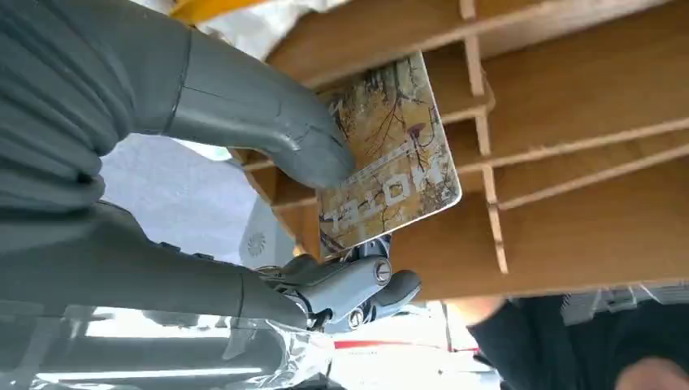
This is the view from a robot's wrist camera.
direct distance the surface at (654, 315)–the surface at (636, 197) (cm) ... 54
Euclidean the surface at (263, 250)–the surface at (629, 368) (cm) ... 106
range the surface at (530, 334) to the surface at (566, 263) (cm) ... 54
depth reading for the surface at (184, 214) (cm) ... 234
